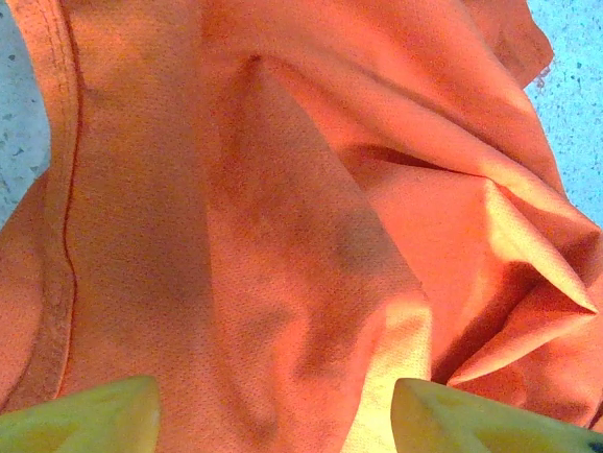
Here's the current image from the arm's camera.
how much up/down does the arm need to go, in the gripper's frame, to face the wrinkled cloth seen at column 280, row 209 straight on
Estimate: 1.7 cm up.
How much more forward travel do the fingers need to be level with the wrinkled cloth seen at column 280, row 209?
The wrinkled cloth seen at column 280, row 209 is 7.7 cm ahead.
